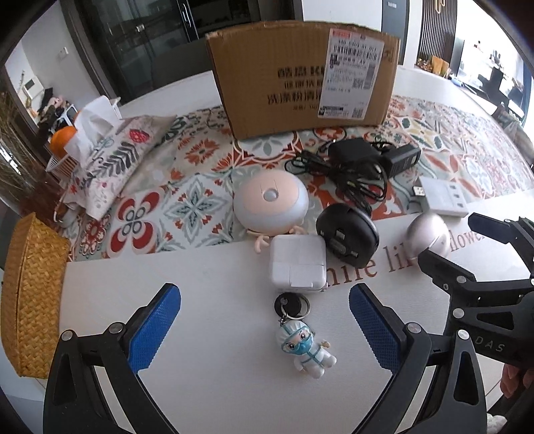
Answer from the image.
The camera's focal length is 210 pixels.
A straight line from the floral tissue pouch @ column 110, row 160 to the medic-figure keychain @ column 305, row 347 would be 34 cm long.
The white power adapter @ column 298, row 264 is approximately 4 cm in width.
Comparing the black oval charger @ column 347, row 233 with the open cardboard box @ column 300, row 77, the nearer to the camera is the black oval charger.
